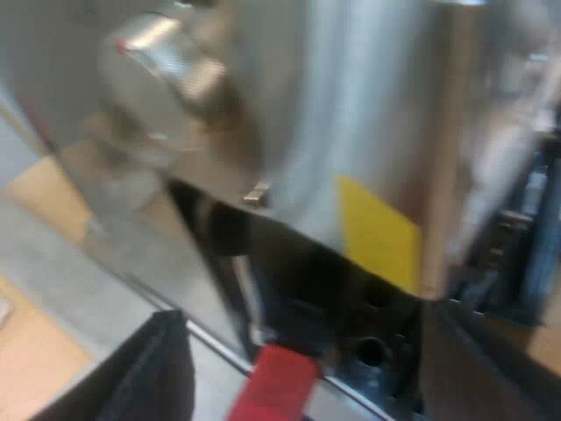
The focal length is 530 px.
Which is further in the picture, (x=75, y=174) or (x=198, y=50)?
(x=75, y=174)

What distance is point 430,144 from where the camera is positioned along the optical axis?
115 mm

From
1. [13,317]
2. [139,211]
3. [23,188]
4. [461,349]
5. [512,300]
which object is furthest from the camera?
[23,188]

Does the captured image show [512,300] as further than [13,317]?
No

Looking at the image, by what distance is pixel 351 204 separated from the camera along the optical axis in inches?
5.85

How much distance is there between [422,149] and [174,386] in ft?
0.237

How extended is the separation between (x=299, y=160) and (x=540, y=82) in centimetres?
7.9

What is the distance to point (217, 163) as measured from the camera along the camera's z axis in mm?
181

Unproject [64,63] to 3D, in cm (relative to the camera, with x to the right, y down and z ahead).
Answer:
(-8.6, -6.2, 20.7)

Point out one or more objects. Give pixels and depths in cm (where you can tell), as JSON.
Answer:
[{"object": "grey band", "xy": [88, 285]}, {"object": "light wood-coloured tabletop", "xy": [31, 360], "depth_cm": 41.1}, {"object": "espresso machine", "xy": [368, 114], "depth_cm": 12.0}]

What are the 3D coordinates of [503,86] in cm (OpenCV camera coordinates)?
(5.2, -3.3, 12.9)

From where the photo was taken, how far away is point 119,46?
0.138 meters

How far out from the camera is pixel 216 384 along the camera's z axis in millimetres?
331

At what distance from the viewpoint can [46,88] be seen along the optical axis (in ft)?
0.780

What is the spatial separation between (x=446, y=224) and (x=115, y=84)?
0.100 m

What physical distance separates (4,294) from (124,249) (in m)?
0.162

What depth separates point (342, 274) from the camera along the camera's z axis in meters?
0.364

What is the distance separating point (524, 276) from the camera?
13.73 inches
